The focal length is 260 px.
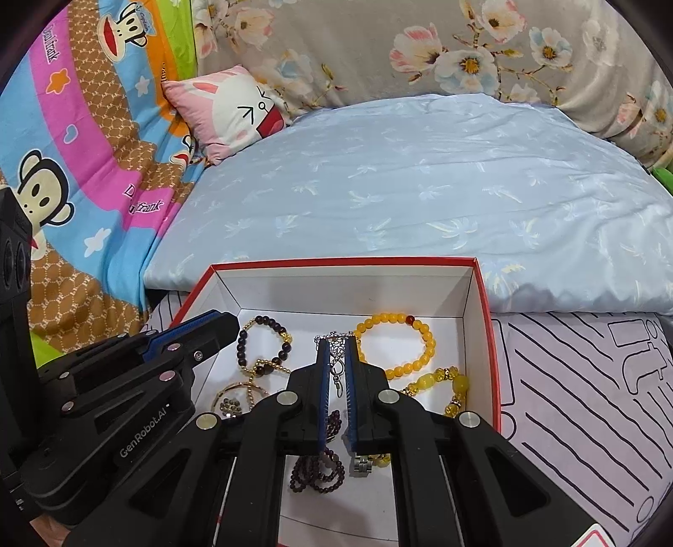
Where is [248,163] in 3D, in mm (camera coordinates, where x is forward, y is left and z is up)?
(548, 213, 286)

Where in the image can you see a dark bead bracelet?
(261,341)

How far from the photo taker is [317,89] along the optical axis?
0.736 meters

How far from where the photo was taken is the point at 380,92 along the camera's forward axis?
27.93 inches

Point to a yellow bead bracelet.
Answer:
[395,344]

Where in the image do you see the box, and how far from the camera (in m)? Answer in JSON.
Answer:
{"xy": [483, 336], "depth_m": 0.132}

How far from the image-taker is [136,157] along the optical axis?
0.428 metres

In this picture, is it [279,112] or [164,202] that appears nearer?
[164,202]

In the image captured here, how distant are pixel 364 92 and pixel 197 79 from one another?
55.8cm

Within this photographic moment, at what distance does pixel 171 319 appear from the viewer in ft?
0.929

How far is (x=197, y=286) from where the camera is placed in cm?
21.3

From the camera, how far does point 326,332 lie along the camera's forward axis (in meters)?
0.224

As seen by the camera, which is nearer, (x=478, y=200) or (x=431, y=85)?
(x=478, y=200)

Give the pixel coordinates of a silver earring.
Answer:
(335,338)

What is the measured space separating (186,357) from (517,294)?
0.224m

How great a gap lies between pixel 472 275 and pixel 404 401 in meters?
0.123

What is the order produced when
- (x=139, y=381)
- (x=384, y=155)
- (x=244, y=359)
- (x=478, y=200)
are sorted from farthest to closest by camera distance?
(x=384, y=155) → (x=478, y=200) → (x=244, y=359) → (x=139, y=381)

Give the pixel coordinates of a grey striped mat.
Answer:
[589,399]

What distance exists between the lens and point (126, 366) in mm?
102

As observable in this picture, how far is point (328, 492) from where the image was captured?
129mm

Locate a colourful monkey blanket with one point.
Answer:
(63, 147)

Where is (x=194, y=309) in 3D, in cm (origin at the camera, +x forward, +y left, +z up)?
(20.7, 12.8, -2.3)

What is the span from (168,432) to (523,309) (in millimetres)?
242
